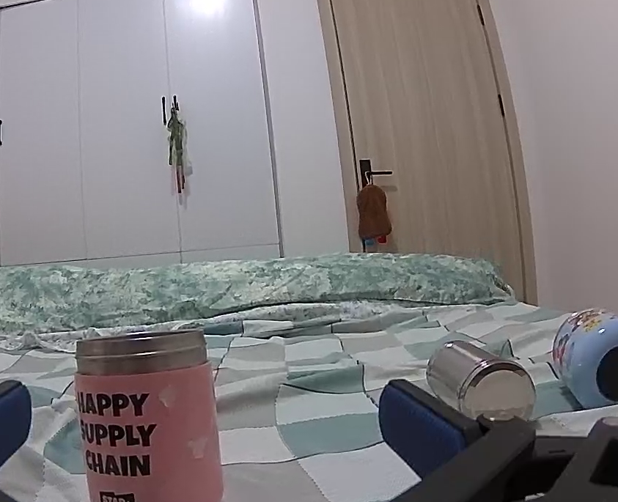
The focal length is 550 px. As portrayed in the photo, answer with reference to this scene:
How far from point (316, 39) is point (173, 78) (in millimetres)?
733

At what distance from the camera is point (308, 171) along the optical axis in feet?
8.270

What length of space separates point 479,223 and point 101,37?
6.841 ft

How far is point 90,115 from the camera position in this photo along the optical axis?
94.83 inches

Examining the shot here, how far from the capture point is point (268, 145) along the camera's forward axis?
2.506m

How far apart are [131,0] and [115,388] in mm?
2695

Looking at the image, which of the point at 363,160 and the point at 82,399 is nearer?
the point at 82,399

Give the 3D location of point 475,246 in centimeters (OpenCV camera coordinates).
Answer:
(82.2, -2.1, 260.9)

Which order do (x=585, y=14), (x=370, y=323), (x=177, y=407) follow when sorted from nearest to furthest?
(x=177, y=407), (x=370, y=323), (x=585, y=14)

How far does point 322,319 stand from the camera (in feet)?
3.773

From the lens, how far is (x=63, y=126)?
2390mm

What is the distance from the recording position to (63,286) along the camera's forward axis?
1310mm

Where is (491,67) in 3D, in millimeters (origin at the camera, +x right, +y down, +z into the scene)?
(1002, -962, 2702)

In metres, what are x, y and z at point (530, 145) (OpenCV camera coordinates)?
(1.171, -0.537, 2.663)

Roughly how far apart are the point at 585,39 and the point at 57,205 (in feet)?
8.273

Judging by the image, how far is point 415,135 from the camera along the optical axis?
2.607 meters

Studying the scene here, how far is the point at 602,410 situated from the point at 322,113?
2305 millimetres

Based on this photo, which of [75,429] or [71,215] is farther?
[71,215]

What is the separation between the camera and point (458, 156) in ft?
8.636

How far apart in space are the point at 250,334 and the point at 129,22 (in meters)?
2.033

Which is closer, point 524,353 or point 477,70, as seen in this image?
point 524,353

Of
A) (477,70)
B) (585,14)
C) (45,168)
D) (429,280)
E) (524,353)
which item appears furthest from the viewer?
(477,70)

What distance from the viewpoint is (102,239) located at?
2.377 m
